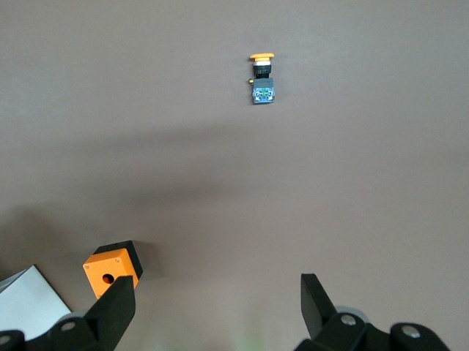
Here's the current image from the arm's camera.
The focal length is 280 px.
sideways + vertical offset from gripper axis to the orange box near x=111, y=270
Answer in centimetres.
Left 21.1 centimetres, down 14.9 centimetres.
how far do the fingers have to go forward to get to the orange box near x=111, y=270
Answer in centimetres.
33.3 centimetres.
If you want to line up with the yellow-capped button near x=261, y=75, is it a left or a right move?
Right.
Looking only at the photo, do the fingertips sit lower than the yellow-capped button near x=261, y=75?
Yes.
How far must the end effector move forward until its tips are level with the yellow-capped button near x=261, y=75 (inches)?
12.4 inches.
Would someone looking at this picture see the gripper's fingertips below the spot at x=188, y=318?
No.
